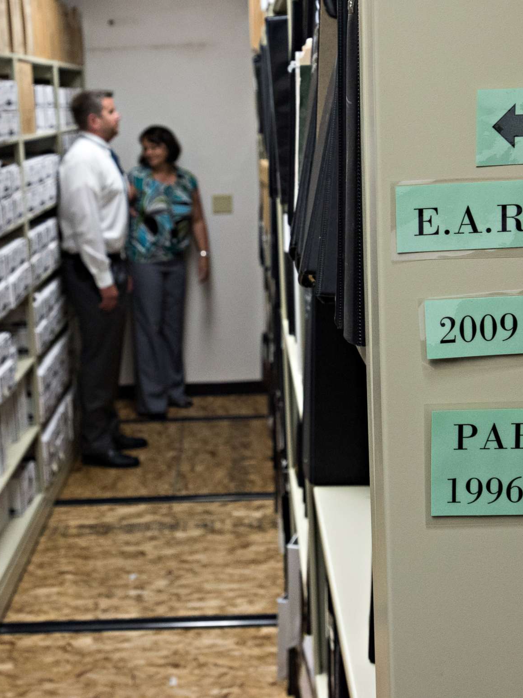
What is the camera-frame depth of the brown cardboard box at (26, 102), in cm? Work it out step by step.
Edges: (23, 61), (28, 134)
Real size across the line of sight ≈ 30.5 cm
Size in the image = √((28 - 23)² + (134 - 61)²) = 73 px
Focal length ≈ 1020 px
Distance = focal length · real size / size in the image = 1020 · 30.5 / 73 = 426.2 cm
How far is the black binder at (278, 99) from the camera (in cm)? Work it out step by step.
Edges: (283, 15), (283, 202)
Real size across the line of sight ≈ 39.0 cm
Size in the image = 202 - 15 = 187 px
Distance = focal length · real size / size in the image = 1020 · 39.0 / 187 = 212.7 cm
